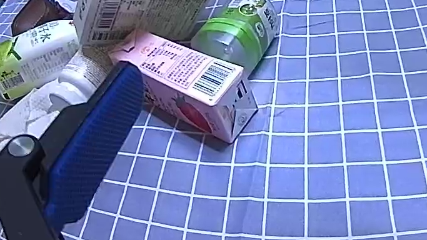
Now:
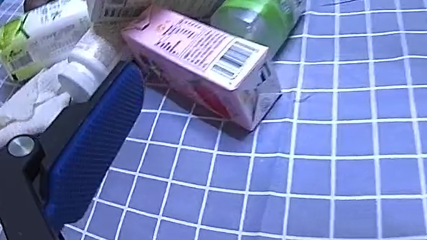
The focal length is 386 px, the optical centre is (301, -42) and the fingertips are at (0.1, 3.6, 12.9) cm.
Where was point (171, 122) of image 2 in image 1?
[157, 137]
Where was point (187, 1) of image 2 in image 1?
[169, 25]
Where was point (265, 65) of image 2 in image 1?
[241, 84]
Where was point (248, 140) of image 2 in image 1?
[228, 152]
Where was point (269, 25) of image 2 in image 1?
[245, 47]
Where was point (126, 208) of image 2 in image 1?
[118, 216]
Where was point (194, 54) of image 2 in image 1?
[176, 73]
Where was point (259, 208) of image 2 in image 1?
[240, 212]
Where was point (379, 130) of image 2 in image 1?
[347, 141]
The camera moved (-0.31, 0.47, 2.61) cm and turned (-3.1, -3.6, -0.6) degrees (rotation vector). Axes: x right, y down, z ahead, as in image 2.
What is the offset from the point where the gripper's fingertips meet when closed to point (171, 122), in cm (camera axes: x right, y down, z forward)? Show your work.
In image 1: (157, 137)
Lens distortion: too large to triangulate
Depth by eye ≈ 24.8 cm
Right of the camera ≈ -9.3 cm
Down from the camera ≈ 11.8 cm
From the fingertips = (right, down, depth) - fingertips = (-9.3, 11.8, 24.8) - (0.1, 3.6, 12.9) = (-9.4, 8.2, 11.9) cm
Between the fingers? no
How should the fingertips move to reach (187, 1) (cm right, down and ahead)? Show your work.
In image 1: (169, 25)
Lens distortion: small
With the camera's turn undone = (169, 25) rotated by (3.1, 3.6, 0.6) degrees = (196, 1)
Disparity in x = 196 - 187 = 9 px, too small to triangulate
Depth by eye ≈ 31.9 cm
Right of the camera ≈ -9.8 cm
Down from the camera ≈ 3.7 cm
From the fingertips = (right, down, depth) - fingertips = (-9.8, 3.7, 31.9) - (0.1, 3.6, 12.9) = (-9.9, 0.1, 19.0) cm
Between the fingers? no
